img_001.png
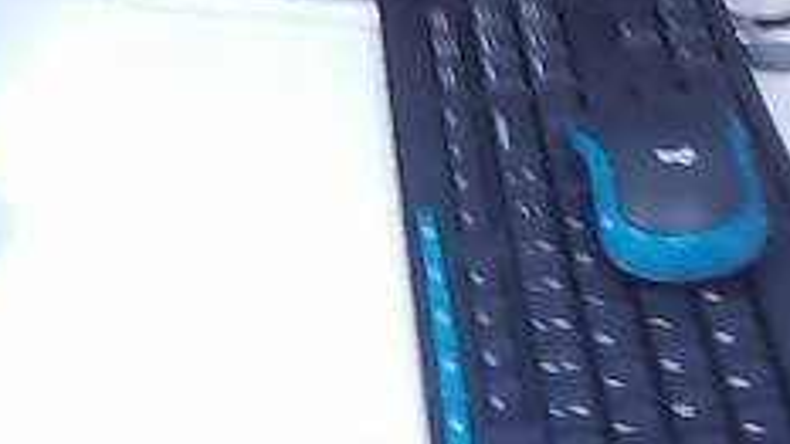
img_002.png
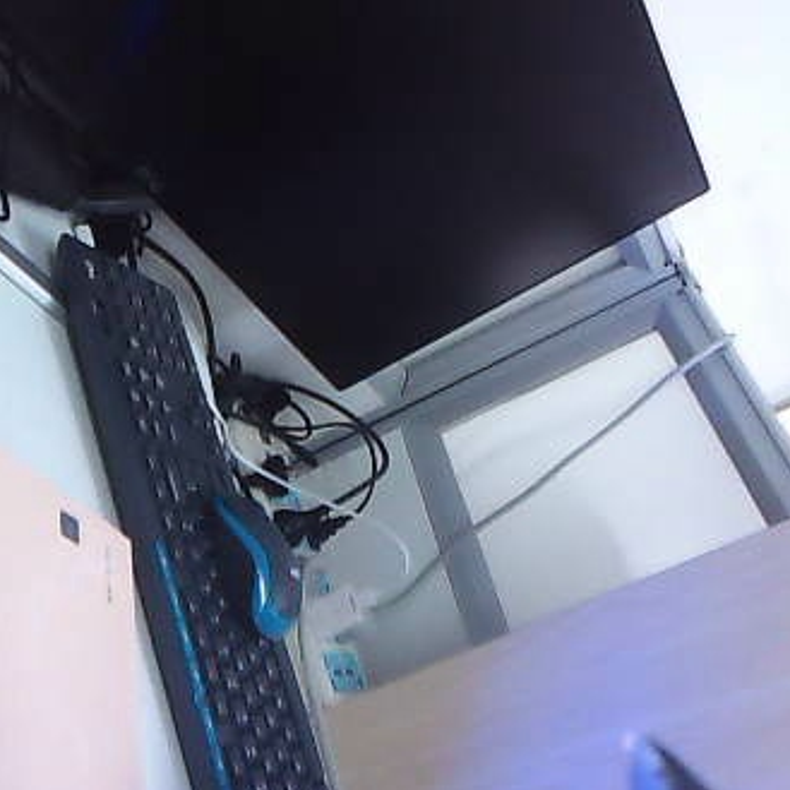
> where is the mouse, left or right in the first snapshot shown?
right
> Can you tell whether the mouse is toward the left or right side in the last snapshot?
left
